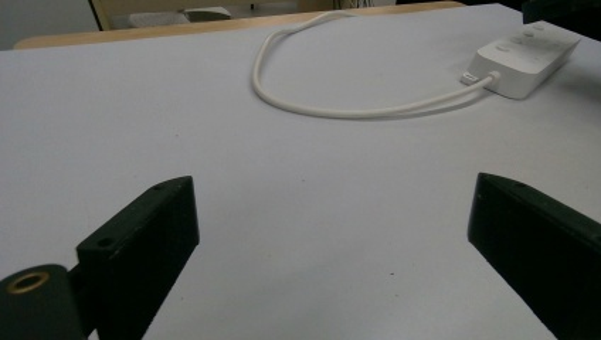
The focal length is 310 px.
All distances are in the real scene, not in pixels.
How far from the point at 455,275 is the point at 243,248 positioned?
12.6 centimetres

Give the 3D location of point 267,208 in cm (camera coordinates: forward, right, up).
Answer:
(20.8, -2.3, -2.6)

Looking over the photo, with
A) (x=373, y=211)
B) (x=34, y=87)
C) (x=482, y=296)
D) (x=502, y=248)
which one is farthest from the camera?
(x=34, y=87)

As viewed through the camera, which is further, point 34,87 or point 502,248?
point 34,87

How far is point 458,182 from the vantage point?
0.24m

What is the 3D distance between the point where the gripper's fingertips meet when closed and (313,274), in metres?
0.08

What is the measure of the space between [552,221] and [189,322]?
0.507ft

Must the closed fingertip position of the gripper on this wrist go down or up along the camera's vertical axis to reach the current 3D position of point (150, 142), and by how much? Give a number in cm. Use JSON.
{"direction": "up", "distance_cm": 3.0}

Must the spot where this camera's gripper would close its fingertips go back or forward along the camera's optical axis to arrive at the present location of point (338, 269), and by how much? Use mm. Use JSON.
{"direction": "forward", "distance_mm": 65}

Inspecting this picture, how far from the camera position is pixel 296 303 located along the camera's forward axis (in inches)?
6.39

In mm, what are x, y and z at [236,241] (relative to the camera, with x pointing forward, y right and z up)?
(188, -39, -43)

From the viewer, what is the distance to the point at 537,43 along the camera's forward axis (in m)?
0.38

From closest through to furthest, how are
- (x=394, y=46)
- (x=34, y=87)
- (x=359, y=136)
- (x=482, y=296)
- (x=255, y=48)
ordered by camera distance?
1. (x=482, y=296)
2. (x=359, y=136)
3. (x=34, y=87)
4. (x=255, y=48)
5. (x=394, y=46)

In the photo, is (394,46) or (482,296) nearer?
(482,296)

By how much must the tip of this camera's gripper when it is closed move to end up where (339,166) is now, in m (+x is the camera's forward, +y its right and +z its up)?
(0.128, 0.021, 0.010)

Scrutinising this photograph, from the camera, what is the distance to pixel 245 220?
0.655 ft

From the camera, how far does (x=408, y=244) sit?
0.19 metres

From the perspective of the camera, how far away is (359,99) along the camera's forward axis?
31.5cm

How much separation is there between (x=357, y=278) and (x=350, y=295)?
0.037 ft

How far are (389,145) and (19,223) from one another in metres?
0.27

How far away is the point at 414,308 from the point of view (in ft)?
0.54

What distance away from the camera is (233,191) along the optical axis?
216mm

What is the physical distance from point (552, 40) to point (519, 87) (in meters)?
0.13

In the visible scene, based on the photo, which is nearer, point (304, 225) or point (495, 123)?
point (304, 225)

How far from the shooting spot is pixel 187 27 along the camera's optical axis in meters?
0.49

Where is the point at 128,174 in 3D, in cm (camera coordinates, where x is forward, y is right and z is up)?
(22.2, -12.5, -0.3)

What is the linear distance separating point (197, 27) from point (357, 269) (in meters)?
0.47
